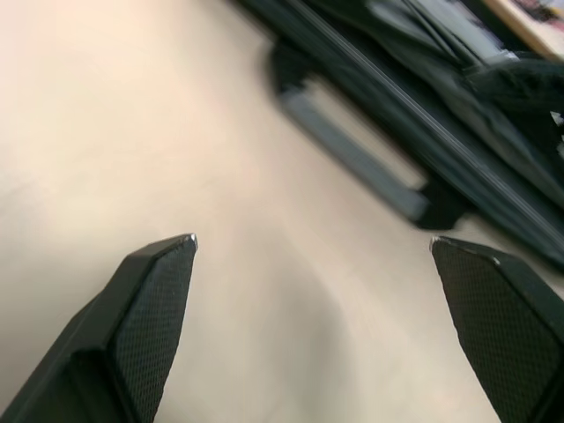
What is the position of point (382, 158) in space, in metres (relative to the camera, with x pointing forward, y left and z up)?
(0.211, -0.060, 0.032)

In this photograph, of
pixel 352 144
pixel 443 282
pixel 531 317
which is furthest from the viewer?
pixel 352 144

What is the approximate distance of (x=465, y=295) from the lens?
82 millimetres

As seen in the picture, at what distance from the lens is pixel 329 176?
188 millimetres

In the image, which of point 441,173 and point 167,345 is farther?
point 441,173

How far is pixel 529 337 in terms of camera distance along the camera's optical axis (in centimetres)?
6.2

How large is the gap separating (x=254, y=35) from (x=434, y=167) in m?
0.147

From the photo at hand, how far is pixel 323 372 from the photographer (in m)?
0.117

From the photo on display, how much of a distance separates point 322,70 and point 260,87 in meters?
0.047

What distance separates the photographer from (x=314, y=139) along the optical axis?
0.658ft

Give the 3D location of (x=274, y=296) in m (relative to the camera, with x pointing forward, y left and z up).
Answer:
(0.124, 0.003, -0.031)

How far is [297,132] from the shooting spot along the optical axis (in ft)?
0.647

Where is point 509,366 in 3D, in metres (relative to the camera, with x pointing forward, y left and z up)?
(0.066, -0.044, -0.030)

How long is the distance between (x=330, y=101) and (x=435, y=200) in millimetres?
90

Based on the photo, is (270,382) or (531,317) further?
(270,382)

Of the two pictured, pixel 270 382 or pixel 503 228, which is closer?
pixel 270 382

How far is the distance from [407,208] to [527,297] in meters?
0.137

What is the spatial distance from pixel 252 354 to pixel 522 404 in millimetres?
71

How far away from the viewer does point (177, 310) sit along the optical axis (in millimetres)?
85

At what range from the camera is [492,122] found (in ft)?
0.713

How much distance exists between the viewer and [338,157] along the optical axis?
20.0cm

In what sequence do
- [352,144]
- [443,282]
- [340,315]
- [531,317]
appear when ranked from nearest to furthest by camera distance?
[531,317], [443,282], [340,315], [352,144]
